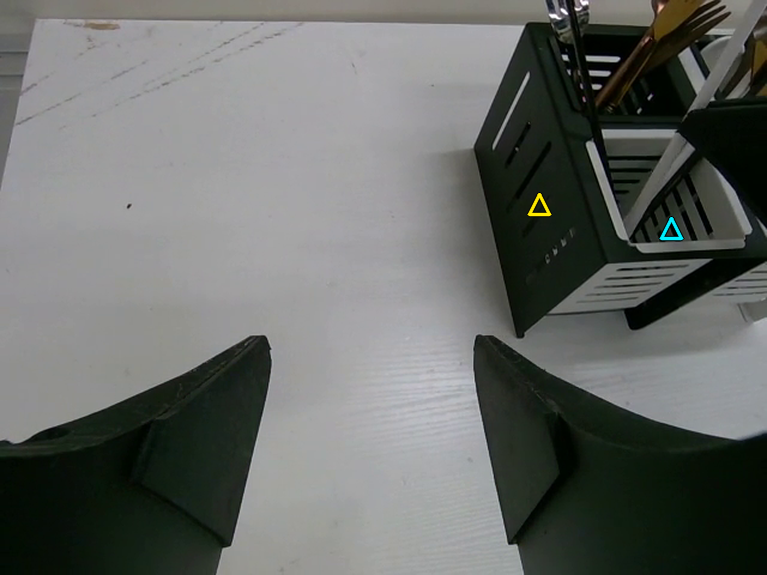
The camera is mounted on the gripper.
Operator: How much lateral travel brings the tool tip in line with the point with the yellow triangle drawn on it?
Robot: Right 110 mm.
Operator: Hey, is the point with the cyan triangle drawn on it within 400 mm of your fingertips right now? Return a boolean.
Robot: True
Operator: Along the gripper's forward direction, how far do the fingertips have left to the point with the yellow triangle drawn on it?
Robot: 166 mm.
